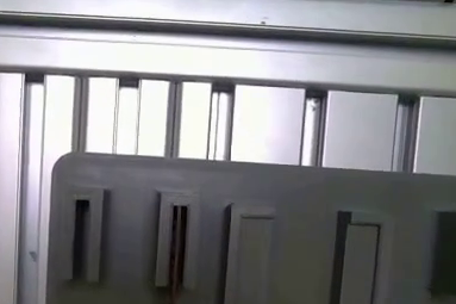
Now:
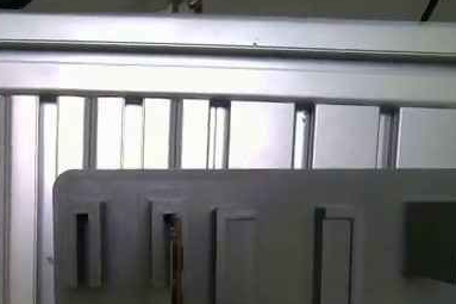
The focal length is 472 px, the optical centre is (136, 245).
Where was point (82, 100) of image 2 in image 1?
[72, 80]
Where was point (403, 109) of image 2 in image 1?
[423, 98]
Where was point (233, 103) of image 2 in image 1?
[238, 87]
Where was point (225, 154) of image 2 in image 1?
[227, 143]
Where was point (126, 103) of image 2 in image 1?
[121, 84]
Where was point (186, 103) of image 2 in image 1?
[186, 86]
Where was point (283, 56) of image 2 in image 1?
[295, 37]
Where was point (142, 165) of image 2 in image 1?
[136, 152]
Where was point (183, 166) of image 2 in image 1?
[185, 155]
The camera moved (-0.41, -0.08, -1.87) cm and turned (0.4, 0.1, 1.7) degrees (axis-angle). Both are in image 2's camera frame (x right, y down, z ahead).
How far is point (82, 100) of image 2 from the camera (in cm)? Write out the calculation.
In image 1: (72, 80)
Lens distortion: small
Without the rotation = (72, 80) rotated by (-0.4, -0.1, -1.7) degrees = (67, 86)
Shift in x = 67 − 82 = -15 px
Pixels from centre = 67 − 136 = -69 px
Depth = (focal length × move right − pixels from centre × move ahead) ÷ shift = (472 × (-0.41) − (-69) × (-1.87)) ÷ (-15) = (-193.52 − 129.03) ÷ (-15) = -322.55 ÷ (-15) = 21.5 cm
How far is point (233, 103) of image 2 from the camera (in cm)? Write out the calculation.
In image 1: (238, 87)
Lens distortion: small
Without the rotation = (238, 87) rotated by (-0.4, -0.1, -1.7) degrees = (232, 88)
Shift in y = 88 − 103 = -15 px
Pixels from centre = 88 − 245 = -157 px
Depth = (focal length × move down − pixels from centre × move ahead) ÷ shift = (472 × (-0.08) − (-157) × (-1.87)) ÷ (-15) = (-37.76 − 293.59) ÷ (-15) = -331.35 ÷ (-15) = 22.1 cm
